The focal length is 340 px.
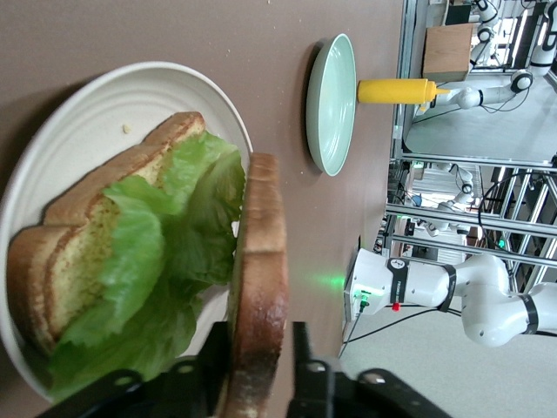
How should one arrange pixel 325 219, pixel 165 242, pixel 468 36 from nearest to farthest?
1. pixel 165 242
2. pixel 325 219
3. pixel 468 36

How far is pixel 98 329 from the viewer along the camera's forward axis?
152 mm

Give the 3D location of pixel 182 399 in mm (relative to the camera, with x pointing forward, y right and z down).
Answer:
(94, -28, 53)

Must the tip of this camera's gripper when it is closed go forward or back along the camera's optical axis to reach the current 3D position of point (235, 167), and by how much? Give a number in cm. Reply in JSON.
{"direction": "forward", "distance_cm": 6.3}

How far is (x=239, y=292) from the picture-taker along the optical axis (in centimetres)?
11.3

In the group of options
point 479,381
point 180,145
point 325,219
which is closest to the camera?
point 180,145

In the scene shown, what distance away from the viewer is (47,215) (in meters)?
0.150

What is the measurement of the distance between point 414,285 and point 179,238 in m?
0.832

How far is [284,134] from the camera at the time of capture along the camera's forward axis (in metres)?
0.397

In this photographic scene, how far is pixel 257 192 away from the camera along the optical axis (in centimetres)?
15.6

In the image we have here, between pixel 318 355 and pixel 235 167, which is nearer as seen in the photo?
pixel 235 167

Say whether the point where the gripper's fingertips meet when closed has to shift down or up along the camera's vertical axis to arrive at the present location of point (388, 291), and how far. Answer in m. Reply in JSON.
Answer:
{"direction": "down", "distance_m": 0.150}

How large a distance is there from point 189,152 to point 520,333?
0.919 meters

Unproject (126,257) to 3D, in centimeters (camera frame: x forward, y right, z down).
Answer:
(15.8, -7.3, 2.1)

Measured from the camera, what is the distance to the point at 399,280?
90.2cm

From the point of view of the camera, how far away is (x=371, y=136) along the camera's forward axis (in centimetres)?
96.1

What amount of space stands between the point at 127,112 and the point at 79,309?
10.5 centimetres

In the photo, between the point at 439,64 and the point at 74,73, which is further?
the point at 439,64

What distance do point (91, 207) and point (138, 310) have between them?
0.057 meters

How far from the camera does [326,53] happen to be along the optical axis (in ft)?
1.392

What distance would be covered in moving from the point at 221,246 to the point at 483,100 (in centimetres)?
278.0

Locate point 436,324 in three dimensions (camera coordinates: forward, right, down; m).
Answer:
(0.991, 0.458, 0.330)

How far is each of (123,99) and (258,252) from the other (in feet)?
0.397

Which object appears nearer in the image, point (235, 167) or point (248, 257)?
point (248, 257)

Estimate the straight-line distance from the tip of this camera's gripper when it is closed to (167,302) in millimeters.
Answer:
60

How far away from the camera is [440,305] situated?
91.4 cm

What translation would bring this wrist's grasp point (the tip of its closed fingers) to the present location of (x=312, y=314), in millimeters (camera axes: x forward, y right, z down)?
(474, 70, 131)
